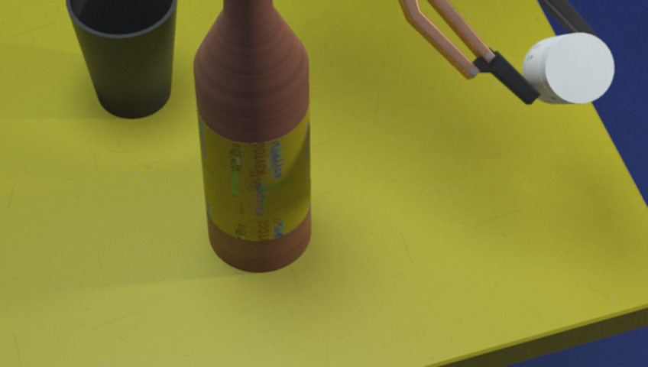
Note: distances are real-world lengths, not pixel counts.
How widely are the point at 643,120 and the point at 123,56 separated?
1.024 metres

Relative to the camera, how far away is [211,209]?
130.9cm

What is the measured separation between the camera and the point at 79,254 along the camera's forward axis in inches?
53.16

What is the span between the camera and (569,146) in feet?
4.625

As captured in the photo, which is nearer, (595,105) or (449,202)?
(449,202)

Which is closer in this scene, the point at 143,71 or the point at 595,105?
the point at 143,71

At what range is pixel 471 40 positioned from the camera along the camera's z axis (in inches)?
48.81

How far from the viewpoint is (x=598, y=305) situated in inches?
52.05

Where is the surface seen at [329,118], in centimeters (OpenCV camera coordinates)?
(0.4, -5.0, 142.7)

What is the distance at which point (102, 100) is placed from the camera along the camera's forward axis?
142.2cm

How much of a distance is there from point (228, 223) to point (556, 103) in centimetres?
24.3

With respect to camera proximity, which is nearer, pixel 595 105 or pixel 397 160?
pixel 397 160

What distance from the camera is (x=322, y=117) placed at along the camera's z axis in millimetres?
1428

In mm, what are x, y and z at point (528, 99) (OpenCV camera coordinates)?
(138, -56, 1249)

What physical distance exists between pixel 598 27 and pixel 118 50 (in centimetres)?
109.6

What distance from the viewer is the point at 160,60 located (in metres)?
1.379

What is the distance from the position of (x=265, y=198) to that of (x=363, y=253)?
0.372 feet
